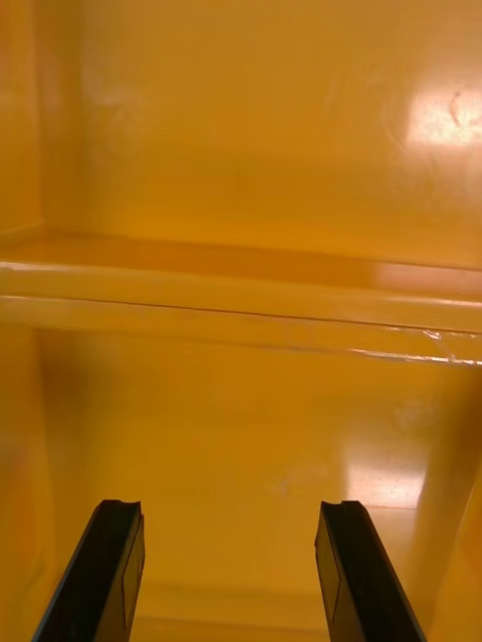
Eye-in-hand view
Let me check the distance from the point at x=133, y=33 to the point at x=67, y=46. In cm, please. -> 3.4 cm
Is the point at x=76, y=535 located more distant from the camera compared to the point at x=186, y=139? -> yes
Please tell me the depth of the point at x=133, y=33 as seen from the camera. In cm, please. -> 19.7 cm
